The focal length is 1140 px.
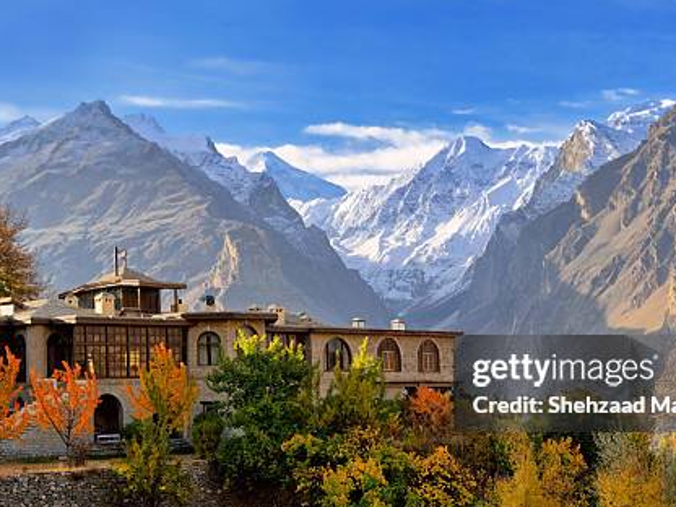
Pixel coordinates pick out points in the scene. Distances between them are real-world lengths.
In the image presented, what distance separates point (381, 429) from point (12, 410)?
54.5 feet

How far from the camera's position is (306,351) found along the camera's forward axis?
67092 mm

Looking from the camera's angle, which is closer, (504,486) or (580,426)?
(504,486)

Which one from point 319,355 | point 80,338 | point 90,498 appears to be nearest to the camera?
point 90,498

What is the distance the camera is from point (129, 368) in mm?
57598

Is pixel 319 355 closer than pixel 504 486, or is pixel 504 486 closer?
pixel 504 486

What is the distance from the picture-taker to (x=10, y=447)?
49.7 metres

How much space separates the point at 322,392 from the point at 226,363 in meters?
15.4

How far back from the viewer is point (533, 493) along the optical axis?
152 feet

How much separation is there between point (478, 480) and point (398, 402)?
8713mm

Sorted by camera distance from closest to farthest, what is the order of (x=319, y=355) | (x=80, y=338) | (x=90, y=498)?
(x=90, y=498)
(x=80, y=338)
(x=319, y=355)

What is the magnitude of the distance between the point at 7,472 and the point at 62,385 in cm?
947

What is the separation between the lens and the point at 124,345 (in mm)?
57593

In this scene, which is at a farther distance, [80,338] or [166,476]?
[80,338]

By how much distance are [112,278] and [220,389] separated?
15.1 meters

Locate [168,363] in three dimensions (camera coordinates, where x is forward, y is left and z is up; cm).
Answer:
(5064, 751, -486)

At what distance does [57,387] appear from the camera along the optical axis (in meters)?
50.8

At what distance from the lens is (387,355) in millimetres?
71533

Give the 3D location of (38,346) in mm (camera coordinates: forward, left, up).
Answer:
(56748, 14817, -4627)

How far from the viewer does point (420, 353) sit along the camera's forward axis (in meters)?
73.0

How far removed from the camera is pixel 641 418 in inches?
2489

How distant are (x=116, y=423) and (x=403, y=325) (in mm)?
23657

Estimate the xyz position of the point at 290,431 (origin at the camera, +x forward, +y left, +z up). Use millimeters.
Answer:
(49805, 2092, -7773)
